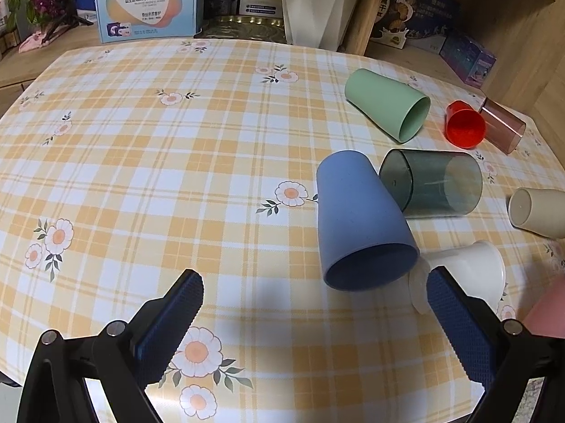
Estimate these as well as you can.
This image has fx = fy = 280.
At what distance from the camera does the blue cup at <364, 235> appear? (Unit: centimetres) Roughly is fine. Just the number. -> 17
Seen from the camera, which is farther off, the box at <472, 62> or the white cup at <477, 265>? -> box
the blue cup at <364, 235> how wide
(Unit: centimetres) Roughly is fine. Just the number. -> 6
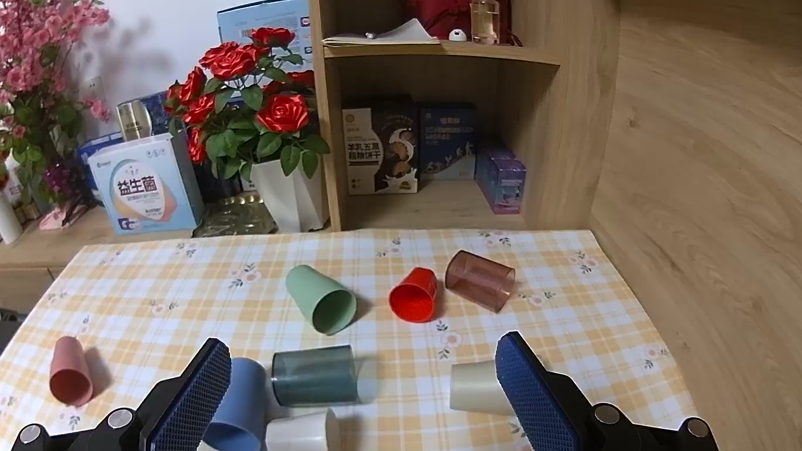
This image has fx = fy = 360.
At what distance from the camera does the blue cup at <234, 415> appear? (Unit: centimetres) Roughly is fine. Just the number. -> 33
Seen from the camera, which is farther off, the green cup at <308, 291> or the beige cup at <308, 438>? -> green cup
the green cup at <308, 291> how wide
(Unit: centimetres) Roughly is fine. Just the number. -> 6
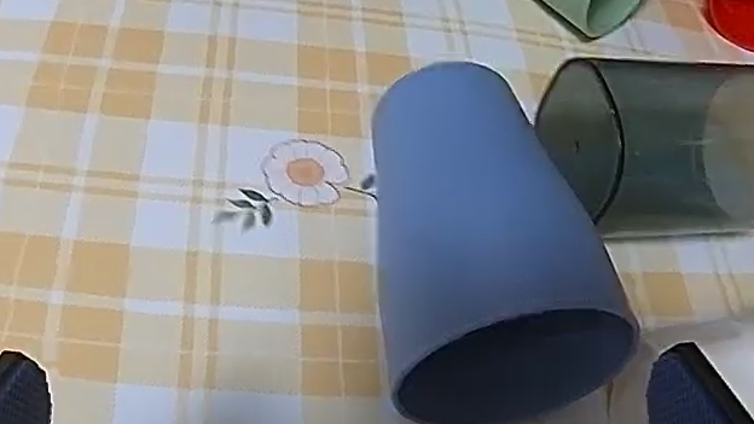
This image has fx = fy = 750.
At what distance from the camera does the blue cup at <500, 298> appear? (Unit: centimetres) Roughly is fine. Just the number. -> 18
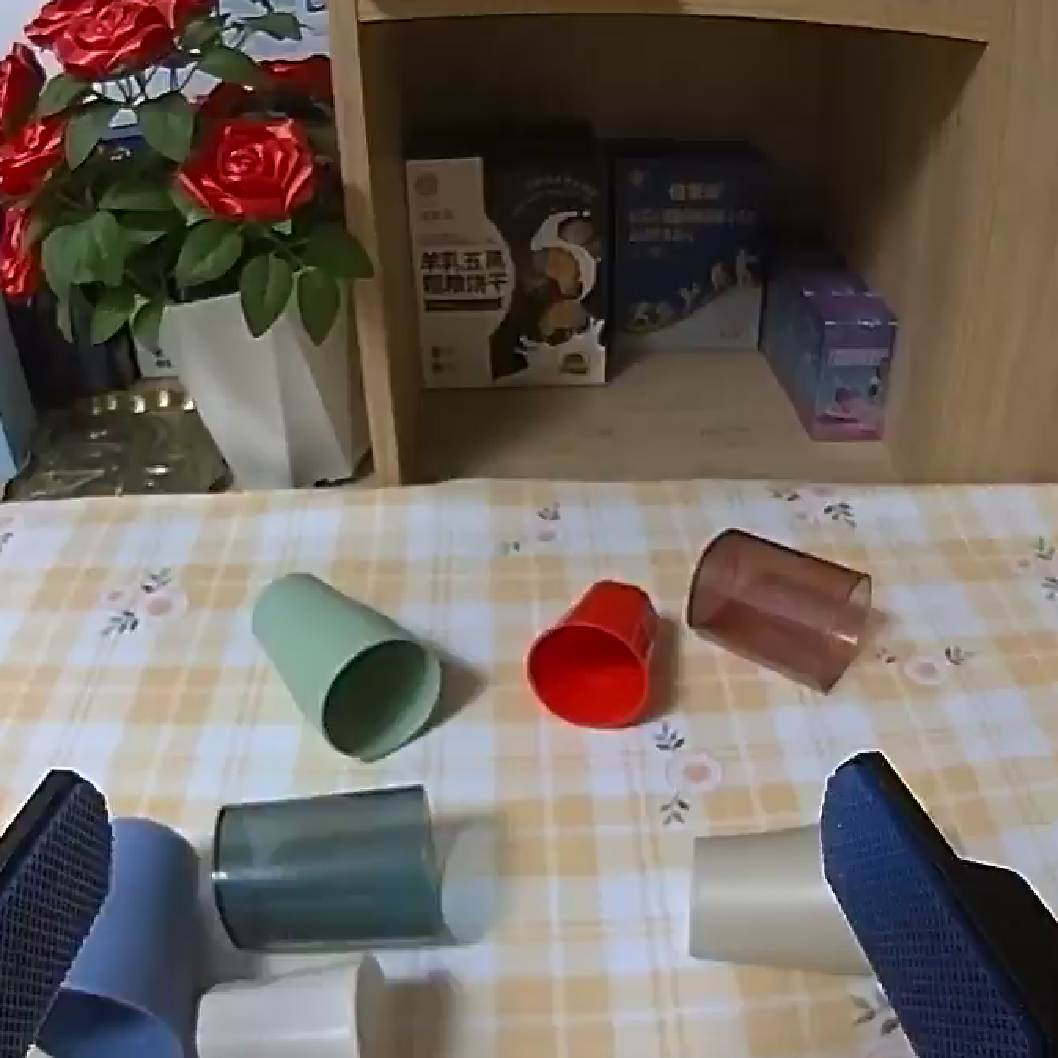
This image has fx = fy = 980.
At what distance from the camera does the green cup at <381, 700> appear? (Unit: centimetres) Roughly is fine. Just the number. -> 53
